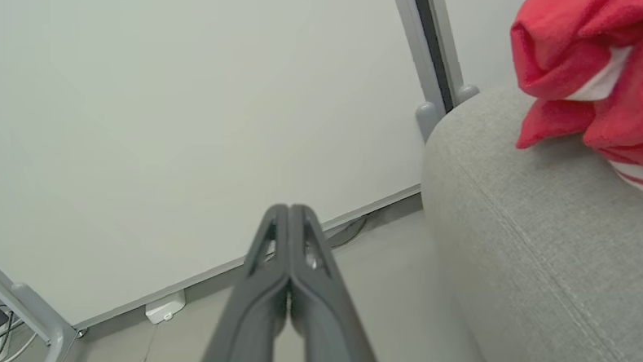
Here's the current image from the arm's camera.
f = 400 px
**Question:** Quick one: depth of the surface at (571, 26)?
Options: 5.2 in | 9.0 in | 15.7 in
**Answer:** 9.0 in

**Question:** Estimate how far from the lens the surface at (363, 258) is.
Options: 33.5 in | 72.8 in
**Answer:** 33.5 in

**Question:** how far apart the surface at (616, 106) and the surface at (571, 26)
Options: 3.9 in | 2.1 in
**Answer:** 2.1 in

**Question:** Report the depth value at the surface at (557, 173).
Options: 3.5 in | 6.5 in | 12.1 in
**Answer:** 12.1 in

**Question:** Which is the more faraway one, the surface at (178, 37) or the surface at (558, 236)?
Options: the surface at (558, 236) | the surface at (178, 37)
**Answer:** the surface at (178, 37)

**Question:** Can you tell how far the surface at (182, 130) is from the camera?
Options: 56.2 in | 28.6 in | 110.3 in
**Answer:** 28.6 in

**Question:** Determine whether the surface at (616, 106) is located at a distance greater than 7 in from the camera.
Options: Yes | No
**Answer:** Yes

